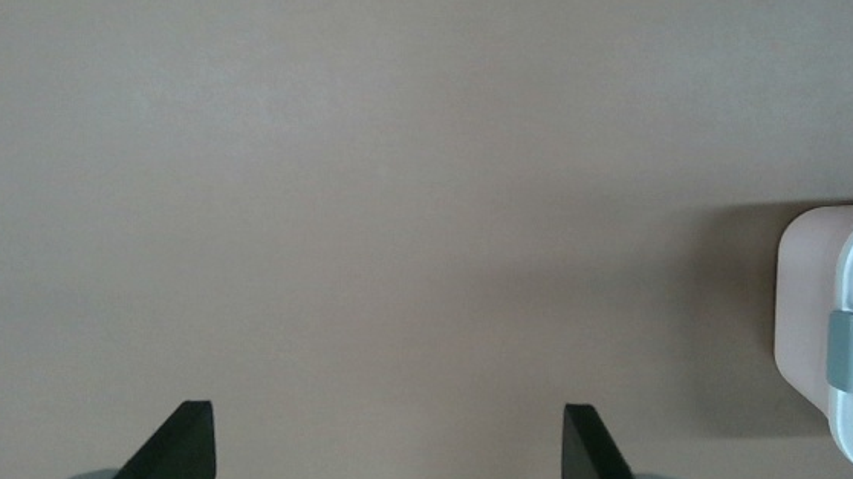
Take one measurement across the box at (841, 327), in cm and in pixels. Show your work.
True span ≈ 21.2 cm
Edge pixels: (841, 205), (841, 450)
Span in the image = 450 − 205 = 245 px
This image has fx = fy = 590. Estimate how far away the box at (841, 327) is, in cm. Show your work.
Depth = focal length × true span / span in the image = 590 × 21.2 / 245 = 51.1 cm
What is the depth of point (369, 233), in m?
0.621
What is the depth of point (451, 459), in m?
0.654
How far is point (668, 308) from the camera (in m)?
0.629
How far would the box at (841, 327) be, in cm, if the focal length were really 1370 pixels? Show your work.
Depth = focal length × true span / span in the image = 1370 × 21.2 / 245 = 118.5 cm
